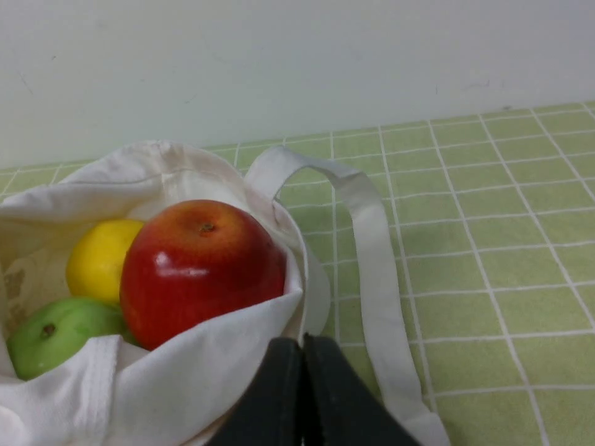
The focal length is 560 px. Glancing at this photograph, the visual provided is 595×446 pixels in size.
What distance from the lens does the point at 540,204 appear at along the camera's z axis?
44.2cm

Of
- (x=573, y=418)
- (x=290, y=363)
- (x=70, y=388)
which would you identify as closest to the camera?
(x=290, y=363)

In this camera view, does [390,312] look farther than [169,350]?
Yes

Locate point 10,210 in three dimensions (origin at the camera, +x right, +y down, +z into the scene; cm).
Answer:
(-15.0, -0.7, 28.8)

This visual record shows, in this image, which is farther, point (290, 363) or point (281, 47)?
point (281, 47)

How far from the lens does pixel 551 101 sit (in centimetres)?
57.5

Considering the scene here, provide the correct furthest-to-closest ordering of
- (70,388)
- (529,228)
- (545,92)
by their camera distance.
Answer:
(545,92) → (529,228) → (70,388)

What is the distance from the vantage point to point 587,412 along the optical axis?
0.947 feet

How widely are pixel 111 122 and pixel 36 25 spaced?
0.113 meters

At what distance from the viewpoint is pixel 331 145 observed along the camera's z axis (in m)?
0.554

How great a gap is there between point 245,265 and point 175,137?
1.204ft

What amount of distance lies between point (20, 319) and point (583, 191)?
0.409m

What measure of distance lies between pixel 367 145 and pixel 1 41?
1.185 ft

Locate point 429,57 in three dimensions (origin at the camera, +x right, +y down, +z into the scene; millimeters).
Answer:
(124, -157, 542)

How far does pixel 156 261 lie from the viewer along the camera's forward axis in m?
0.253

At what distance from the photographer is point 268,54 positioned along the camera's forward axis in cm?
53.6

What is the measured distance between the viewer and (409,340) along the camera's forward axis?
337mm

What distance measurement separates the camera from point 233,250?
0.258m

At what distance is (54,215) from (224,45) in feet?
0.930

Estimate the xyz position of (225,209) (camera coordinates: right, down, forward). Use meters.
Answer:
(-0.036, -0.007, 0.282)

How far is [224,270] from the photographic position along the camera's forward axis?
0.252m

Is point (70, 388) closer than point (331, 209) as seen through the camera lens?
Yes

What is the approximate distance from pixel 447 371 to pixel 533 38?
35.9cm
